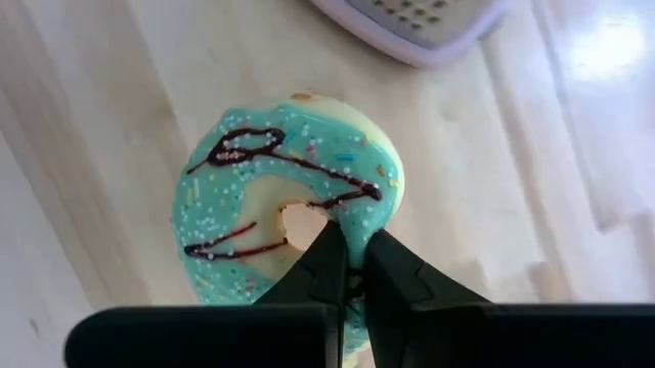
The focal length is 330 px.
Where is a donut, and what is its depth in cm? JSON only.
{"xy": [294, 151], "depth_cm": 9.3}
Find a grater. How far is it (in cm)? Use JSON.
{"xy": [422, 31], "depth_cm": 16.0}
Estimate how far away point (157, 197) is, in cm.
16.9
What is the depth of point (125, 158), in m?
0.166
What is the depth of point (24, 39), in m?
0.156
